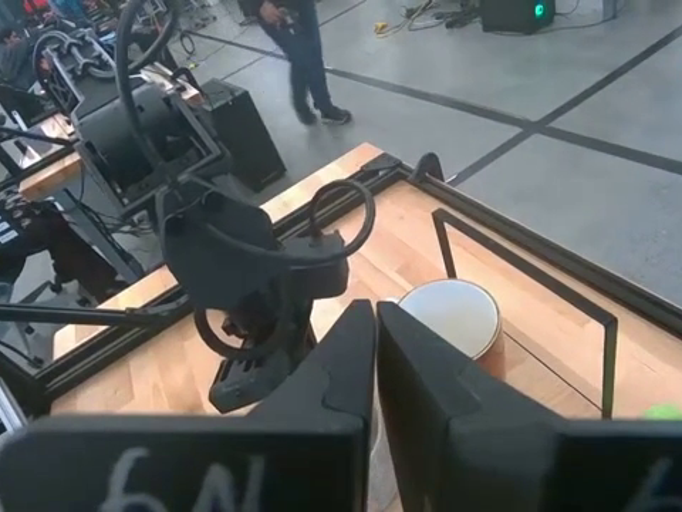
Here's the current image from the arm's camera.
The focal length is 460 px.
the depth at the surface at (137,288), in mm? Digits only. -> 912
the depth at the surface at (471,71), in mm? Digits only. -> 3247
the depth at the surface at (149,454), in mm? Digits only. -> 35
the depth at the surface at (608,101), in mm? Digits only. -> 2401
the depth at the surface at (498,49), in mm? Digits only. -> 3378
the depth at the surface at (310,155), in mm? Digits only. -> 3161
